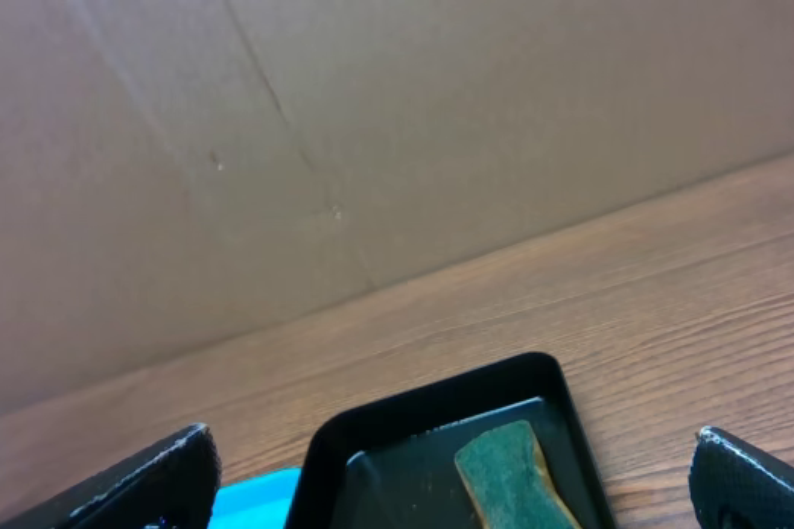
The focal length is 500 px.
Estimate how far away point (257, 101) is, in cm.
55.1
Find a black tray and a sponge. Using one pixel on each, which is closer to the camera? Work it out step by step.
Black tray: at (381, 496), depth ~ 34.0 cm
Sponge: at (502, 465), depth ~ 28.2 cm
Comparison: 28.2 < 34.0
Closer to the camera: sponge
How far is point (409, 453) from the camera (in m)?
0.365
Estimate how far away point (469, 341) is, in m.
0.474
